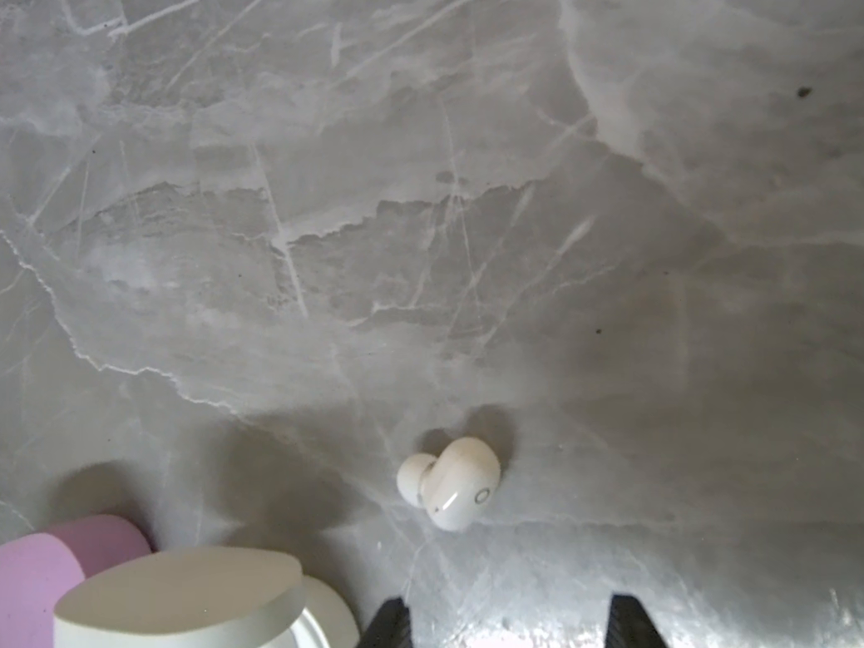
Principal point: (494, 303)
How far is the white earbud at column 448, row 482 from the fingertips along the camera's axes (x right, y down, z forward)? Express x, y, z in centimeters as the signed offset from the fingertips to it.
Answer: (-1.1, -1.3, 3.6)
